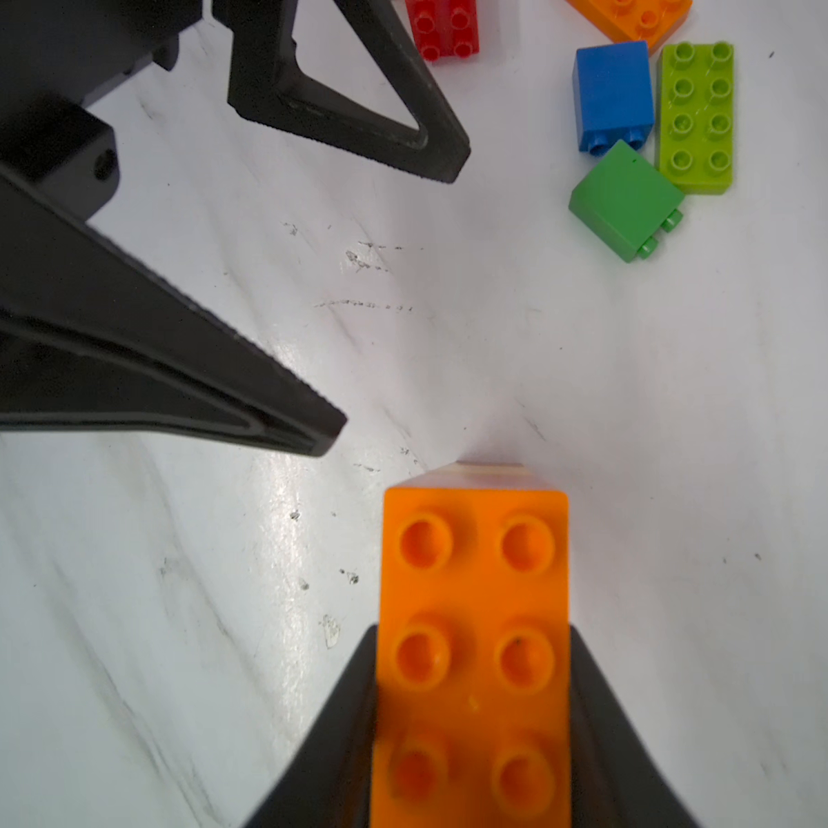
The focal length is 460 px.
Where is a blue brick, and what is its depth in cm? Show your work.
Location: (610, 79)
Opposite edges: (607, 45), (618, 140)
Size in the image = √((618 − 607)² + (140 − 45)²) = 96 px
Actual size ≈ 4.0 cm
Distance from the camera = focal length × actual size / size in the image = 460 × 4.0 / 96 = 19.2 cm
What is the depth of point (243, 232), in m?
0.235
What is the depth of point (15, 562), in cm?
23.0
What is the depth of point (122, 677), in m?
0.220
